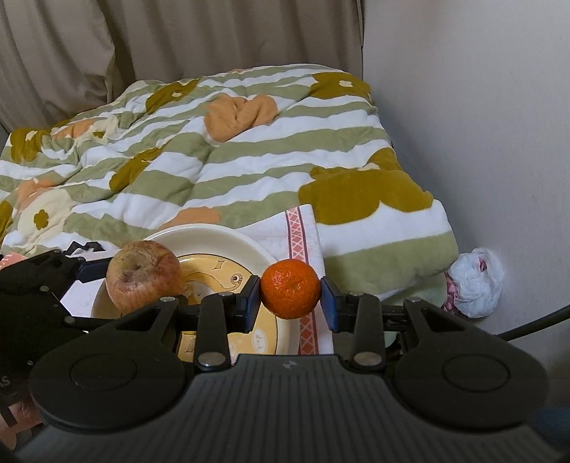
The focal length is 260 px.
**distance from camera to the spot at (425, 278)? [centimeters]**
38.5 cm

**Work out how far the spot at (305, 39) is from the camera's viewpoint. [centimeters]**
106.9 cm

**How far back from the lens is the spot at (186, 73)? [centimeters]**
112.9 cm

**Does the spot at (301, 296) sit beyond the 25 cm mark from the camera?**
Nope

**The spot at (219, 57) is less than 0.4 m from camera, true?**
Nope

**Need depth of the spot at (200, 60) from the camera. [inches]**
42.5 in

